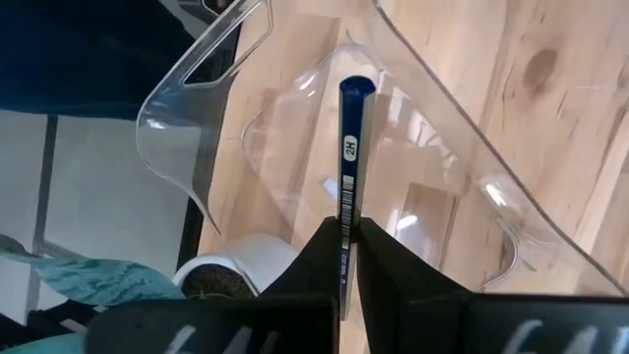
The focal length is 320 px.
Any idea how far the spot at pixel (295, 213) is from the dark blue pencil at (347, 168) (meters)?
0.217 meters.
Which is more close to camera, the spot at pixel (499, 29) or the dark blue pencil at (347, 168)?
The dark blue pencil at (347, 168).
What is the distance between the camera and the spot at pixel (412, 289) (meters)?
0.061 meters.
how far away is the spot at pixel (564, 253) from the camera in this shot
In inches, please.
9.1 inches.
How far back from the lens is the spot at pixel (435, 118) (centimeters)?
25.3 centimeters.
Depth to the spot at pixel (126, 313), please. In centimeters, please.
3.5 centimeters.
